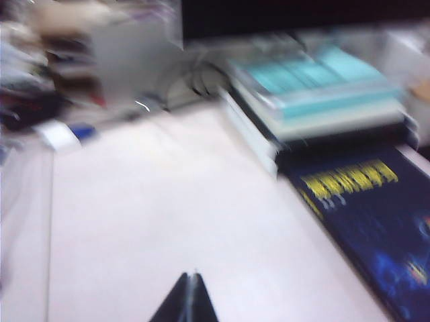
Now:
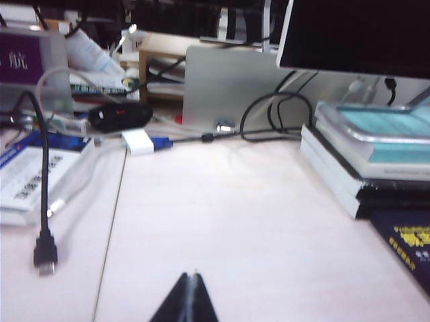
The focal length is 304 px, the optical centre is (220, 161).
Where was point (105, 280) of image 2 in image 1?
[53, 291]
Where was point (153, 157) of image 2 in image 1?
[81, 151]
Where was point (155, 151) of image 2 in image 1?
[82, 144]
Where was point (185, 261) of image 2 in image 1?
[125, 255]
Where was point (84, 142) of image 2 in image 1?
[5, 152]
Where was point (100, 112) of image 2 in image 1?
[14, 114]
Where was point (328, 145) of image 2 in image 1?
[248, 109]
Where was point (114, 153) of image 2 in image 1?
[39, 155]
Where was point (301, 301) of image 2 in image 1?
[228, 266]
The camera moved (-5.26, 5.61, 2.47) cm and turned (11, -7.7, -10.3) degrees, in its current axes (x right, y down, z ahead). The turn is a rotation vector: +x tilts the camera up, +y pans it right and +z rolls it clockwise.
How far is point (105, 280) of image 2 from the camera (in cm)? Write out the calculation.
Same point in image 1: (53, 291)
Lens distortion: small
Corrected for the turn = (53, 291) rotated by (-11, 7.7, 10.3) degrees = (64, 324)
Shift in y = 324 - 280 = 44 px
Pixels from centre = 324 - 161 = 163 px
Depth = (focal length * move down - pixels from centre * move ahead) / shift = (304 * 5.61 - 163 * 2.47) / 44 = (1705.44 - 402.61) / 44 = 1302.83 / 44 = 29.6 cm
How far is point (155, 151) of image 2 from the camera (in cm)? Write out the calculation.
Same point in image 1: (82, 144)
Lens distortion: small
Corrected for the turn = (82, 144) rotated by (-11, 7.7, 10.3) degrees = (128, 182)
Shift in y = 182 - 151 = 31 px
Pixels from centre = 182 - 161 = 21 px
Depth = (focal length * move down - pixels from centre * move ahead) / shift = (304 * 5.61 - 21 * 2.47) / 31 = (1705.44 - 51.87) / 31 = 1653.57 / 31 = 53.3 cm
